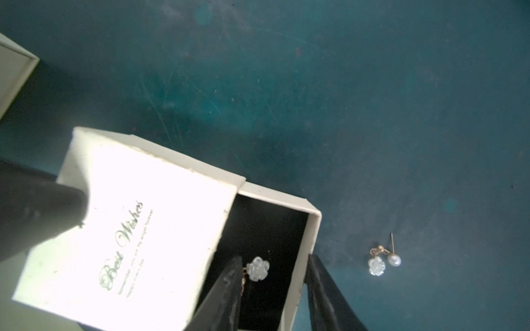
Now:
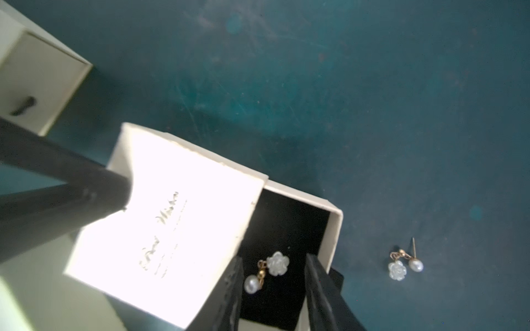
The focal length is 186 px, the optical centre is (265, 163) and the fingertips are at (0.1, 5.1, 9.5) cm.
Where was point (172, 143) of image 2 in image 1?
[133, 148]
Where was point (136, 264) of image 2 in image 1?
[97, 284]
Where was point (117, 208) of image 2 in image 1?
[71, 225]
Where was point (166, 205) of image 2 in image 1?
[128, 217]
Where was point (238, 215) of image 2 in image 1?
[209, 226]
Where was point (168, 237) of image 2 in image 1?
[133, 252]
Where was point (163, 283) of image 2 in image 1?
[130, 303]
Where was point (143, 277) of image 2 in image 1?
[107, 298]
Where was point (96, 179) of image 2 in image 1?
[38, 196]
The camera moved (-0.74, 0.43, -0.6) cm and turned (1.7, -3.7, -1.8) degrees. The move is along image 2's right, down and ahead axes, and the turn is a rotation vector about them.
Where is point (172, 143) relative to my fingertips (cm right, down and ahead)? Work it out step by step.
Same point in image 1: (133, 148)
Lens distortion: small
Without the rotation = (133, 148) rotated by (-1.7, 3.7, 1.8) degrees = (151, 150)
Shift in x = 151 - 172 = -21 px
Pixels from centre = 151 - 265 = -114 px
Depth = (focal length * move right - pixels from centre * move ahead) / shift = (186 * (-0.74) - (-114) * (-0.6)) / (-21) = (-137.64 - 68.4) / (-21) = -206.04 / (-21) = 9.8 cm
Right of the camera = (x - centre x) * depth / focal length = (172 - 265) * 9.8 / 186 = -4.9 cm
Down from the camera = (y - centre y) * depth / focal length = (143 - 163) * 9.8 / 186 = -1.1 cm
Offset = (right, down, depth) - fingertips = (-4.9, -1.1, 9.8) - (0.1, 5.1, 9.5) = (-5.0, -6.2, 0.3) cm
Would closing now pinch that exact spot? no
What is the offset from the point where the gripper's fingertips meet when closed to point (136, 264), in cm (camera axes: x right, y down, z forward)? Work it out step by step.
Same point in image 1: (97, 284)
Lens distortion: small
Without the rotation = (97, 284) rotated by (-1.7, 3.7, 1.8) degrees = (111, 280)
Shift in x = 111 - 136 = -25 px
Pixels from centre = 111 - 265 = -154 px
Depth = (focal length * move right - pixels from centre * move ahead) / shift = (186 * (-0.74) - (-154) * (-0.6)) / (-25) = (-137.64 - 92.4) / (-25) = -230.04 / (-25) = 9.2 cm
Right of the camera: about -6.4 cm
Down from the camera: about 4.7 cm
Offset = (right, down, depth) - fingertips = (-6.4, 4.7, 9.2) - (0.1, 5.1, 9.5) = (-6.5, -0.4, -0.3) cm
Would closing now pinch that exact spot? no
